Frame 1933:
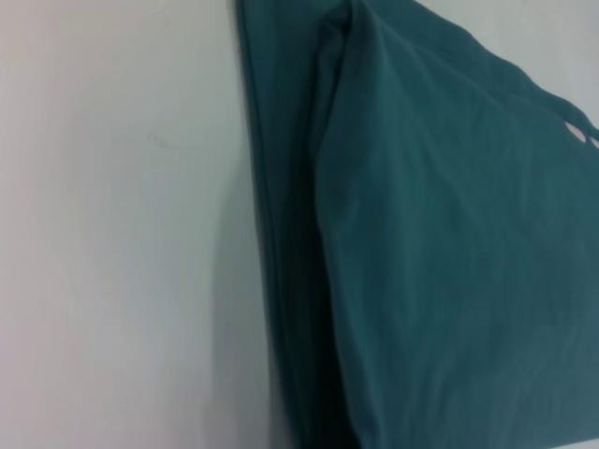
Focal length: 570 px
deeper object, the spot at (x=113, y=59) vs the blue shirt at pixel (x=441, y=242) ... The blue shirt at pixel (x=441, y=242)
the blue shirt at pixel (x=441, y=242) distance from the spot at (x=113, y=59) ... 16.4 cm
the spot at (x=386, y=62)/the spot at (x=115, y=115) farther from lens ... The spot at (x=386, y=62)
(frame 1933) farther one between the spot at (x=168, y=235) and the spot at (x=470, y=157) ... The spot at (x=470, y=157)
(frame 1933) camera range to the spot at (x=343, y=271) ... 20.6 cm
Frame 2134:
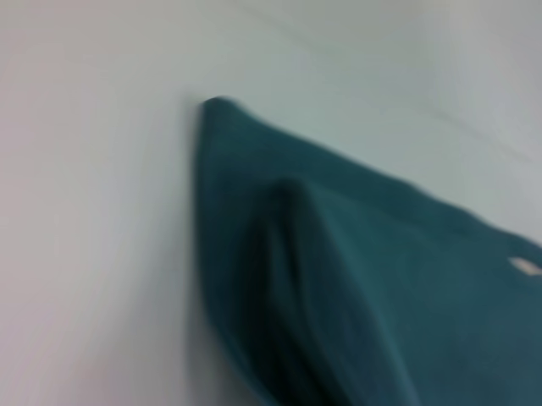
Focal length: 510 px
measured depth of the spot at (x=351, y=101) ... 41.6 cm
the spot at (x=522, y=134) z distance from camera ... 63.2 cm
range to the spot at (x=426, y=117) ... 48.5 cm
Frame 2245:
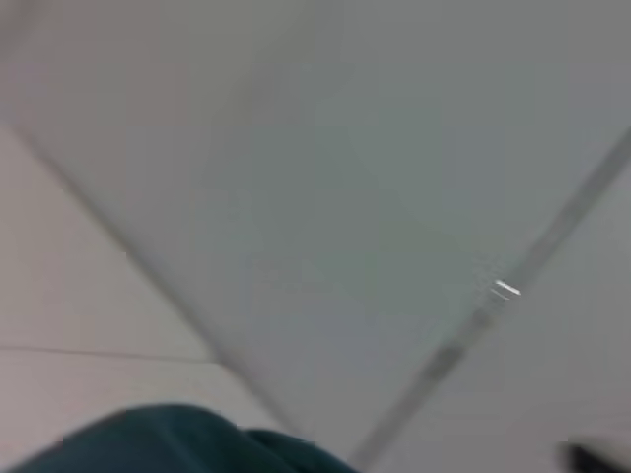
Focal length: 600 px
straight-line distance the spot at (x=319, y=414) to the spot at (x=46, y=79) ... 60.3 cm
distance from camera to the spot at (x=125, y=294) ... 67.4 cm
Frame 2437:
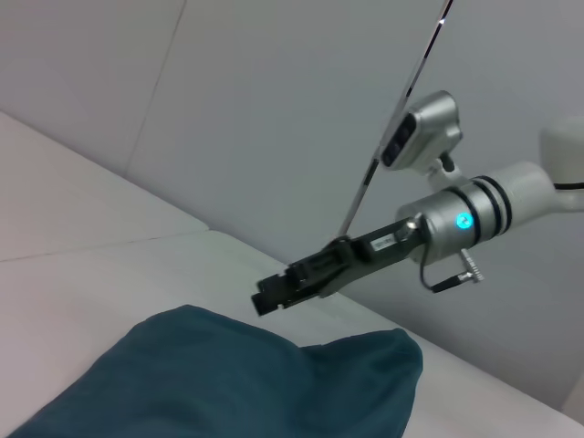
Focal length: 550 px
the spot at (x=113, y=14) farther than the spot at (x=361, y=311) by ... 14.4 cm
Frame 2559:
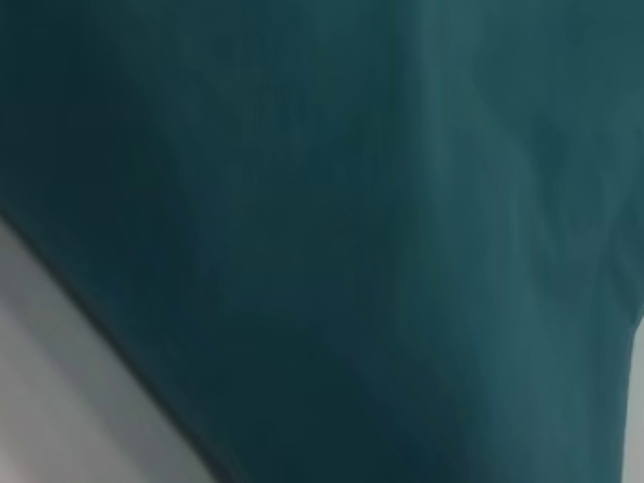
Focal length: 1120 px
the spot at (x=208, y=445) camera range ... 20.2 cm
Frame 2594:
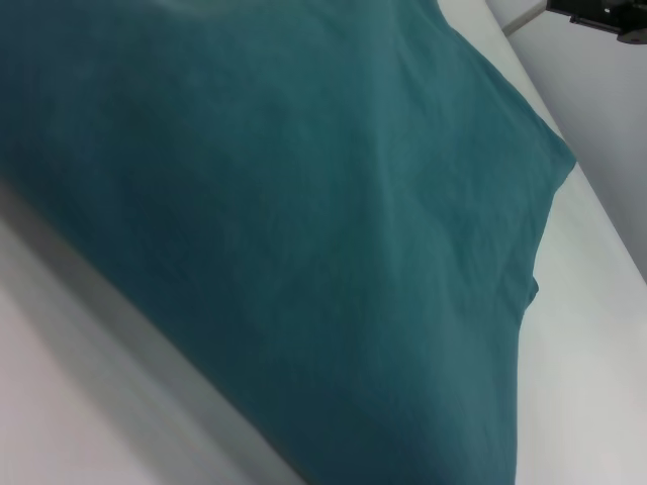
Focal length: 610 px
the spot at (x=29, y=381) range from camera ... 14.6 cm
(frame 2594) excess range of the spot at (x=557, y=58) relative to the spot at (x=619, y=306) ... 14.1 cm
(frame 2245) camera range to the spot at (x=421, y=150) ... 69.7 cm
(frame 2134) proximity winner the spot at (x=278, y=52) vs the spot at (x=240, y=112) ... The spot at (x=240, y=112)
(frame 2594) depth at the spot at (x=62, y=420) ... 14.7 cm
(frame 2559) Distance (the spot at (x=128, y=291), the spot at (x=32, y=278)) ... 1.7 cm
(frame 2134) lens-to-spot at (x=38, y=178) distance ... 22.1 cm
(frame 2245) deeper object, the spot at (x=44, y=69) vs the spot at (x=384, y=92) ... The spot at (x=44, y=69)
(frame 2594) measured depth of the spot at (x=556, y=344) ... 39.8 cm
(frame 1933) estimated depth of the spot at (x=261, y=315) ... 19.5 cm
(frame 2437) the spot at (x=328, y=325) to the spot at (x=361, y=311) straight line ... 11.8 cm
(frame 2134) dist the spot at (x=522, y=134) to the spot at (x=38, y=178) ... 58.4 cm
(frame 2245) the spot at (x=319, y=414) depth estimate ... 67.8 cm
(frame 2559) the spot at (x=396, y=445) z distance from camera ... 19.9 cm
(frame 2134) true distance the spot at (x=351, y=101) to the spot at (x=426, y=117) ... 10.7 cm
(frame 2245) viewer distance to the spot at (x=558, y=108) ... 66.2 cm
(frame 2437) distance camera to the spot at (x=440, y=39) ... 77.7 cm
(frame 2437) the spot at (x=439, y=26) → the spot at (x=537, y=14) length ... 12.4 cm
